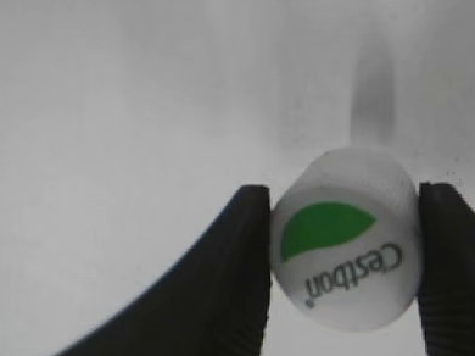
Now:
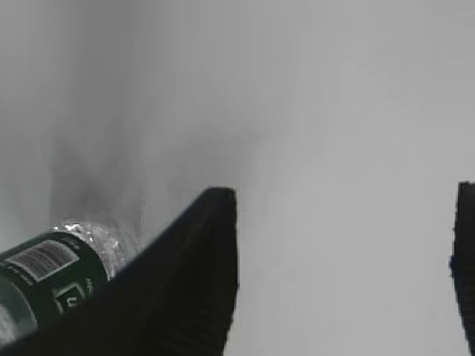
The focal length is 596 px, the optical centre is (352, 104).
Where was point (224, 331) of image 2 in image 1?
on the gripper
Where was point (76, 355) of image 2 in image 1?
on the gripper
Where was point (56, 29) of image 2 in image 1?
out of view
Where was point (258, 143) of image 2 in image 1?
out of view
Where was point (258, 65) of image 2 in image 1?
out of view
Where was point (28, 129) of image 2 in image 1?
out of view
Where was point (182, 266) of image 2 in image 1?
on the gripper
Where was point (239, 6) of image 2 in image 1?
out of view
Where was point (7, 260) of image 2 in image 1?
out of view
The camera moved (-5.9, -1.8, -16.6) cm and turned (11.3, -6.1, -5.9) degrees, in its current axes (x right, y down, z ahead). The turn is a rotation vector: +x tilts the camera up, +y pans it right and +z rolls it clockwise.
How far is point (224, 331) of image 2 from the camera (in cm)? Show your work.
Same point in image 1: it moves with the camera, so can't triangulate
Depth by eye ≈ 11.2 cm
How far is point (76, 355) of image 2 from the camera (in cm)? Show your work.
Same point in image 1: it moves with the camera, so can't triangulate
Depth by eye ≈ 6.7 cm
